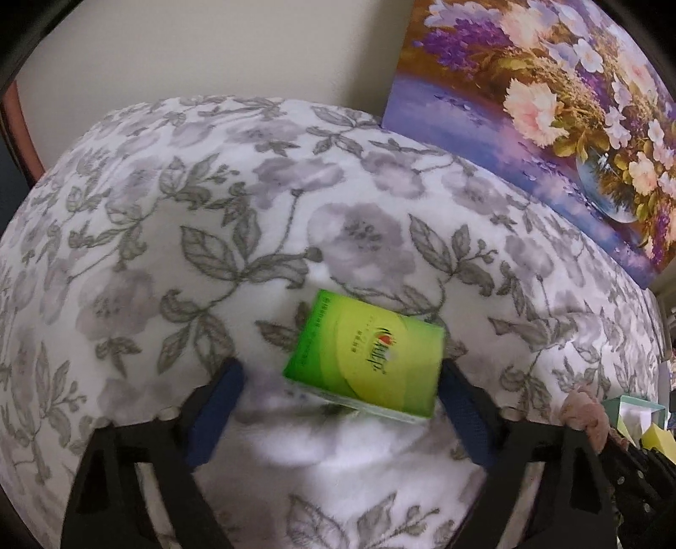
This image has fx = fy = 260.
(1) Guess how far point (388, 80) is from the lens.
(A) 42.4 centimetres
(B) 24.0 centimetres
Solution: B
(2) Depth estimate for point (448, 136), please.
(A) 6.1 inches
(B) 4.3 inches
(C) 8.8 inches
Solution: C
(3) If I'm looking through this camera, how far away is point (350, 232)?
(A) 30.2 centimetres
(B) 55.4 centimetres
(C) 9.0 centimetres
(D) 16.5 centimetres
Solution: D
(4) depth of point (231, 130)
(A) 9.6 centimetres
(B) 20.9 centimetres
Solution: B
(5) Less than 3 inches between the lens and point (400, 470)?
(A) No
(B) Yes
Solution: A
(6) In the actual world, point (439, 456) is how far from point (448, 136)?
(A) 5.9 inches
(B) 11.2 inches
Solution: B
